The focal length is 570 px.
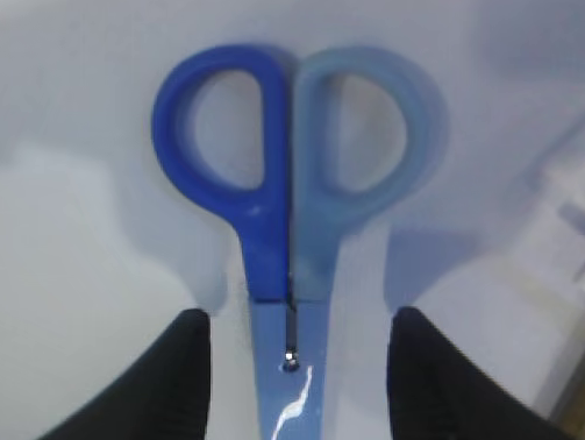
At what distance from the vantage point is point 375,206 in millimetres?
119

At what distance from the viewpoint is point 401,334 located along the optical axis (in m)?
0.11

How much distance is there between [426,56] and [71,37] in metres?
0.07

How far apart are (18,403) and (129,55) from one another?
9.8 centimetres

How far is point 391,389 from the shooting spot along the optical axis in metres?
0.12

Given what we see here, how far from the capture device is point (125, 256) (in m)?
0.13

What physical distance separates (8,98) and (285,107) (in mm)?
54

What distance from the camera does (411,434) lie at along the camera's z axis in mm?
104

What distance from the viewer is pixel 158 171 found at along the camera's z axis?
4.67 inches

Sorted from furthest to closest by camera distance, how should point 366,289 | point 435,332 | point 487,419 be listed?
point 366,289 > point 435,332 > point 487,419

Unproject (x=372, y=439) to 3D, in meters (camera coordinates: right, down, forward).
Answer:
(0.022, 0.059, 0.157)

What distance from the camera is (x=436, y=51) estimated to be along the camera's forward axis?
10.7 cm

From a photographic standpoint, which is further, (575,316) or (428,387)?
(575,316)

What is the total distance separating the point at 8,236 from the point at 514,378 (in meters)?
0.12

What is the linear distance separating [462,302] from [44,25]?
0.11 meters

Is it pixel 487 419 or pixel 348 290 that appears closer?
pixel 487 419

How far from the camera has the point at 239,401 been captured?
0.15 meters

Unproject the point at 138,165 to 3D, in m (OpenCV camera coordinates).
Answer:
(-0.032, -0.011, 0.118)

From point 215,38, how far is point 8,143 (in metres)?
0.05

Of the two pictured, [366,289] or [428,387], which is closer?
[428,387]

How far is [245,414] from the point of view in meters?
0.15

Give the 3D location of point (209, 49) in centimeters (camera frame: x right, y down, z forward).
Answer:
(-1.5, -3.1, 10.4)

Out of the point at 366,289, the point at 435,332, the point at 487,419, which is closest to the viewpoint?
the point at 487,419
